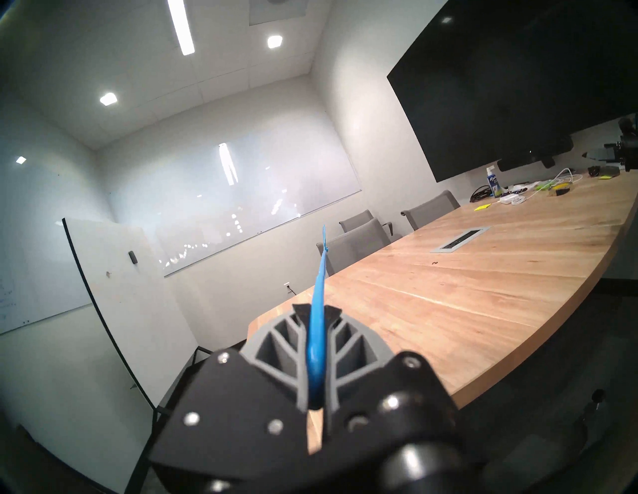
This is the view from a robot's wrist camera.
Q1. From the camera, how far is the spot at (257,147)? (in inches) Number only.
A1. 117.7

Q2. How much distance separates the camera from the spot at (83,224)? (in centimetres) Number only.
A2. 150.2

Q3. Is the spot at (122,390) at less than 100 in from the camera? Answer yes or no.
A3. yes

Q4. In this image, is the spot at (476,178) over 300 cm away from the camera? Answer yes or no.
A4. no

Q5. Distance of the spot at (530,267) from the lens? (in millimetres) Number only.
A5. 488

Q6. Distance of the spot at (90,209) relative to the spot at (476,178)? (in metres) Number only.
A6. 3.542

